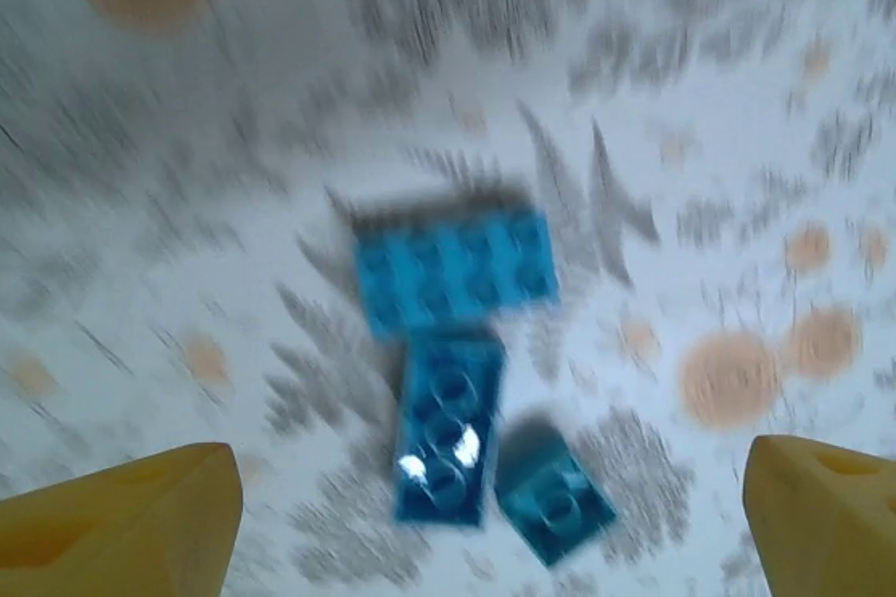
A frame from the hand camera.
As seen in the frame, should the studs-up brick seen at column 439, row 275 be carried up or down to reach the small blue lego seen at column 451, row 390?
down
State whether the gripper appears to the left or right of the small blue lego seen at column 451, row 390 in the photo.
right
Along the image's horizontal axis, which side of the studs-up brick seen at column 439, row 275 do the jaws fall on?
right
